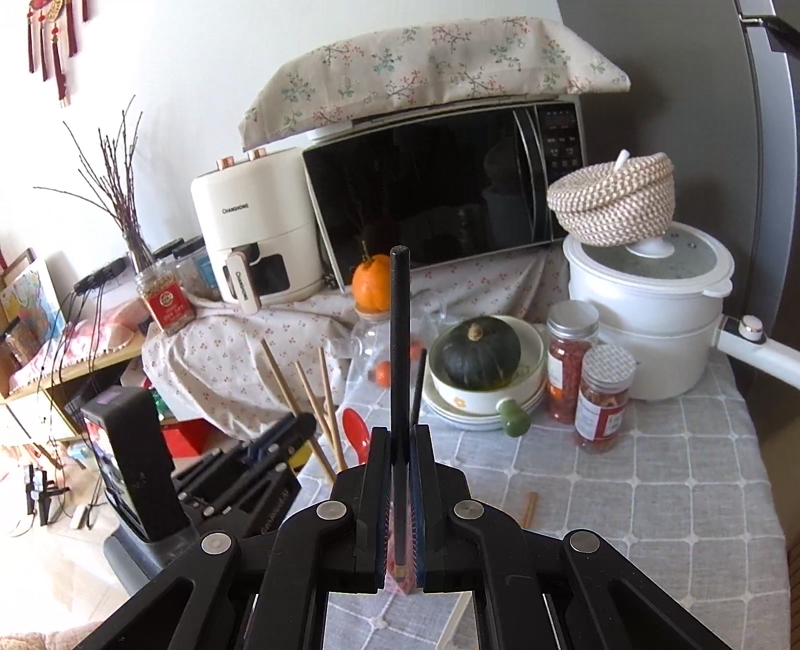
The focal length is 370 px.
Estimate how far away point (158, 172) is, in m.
0.724
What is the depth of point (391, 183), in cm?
52.7
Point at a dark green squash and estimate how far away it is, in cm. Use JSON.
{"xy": [479, 353], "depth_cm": 41.9}
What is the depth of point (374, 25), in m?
0.595
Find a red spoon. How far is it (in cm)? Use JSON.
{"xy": [356, 432], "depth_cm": 30.3}
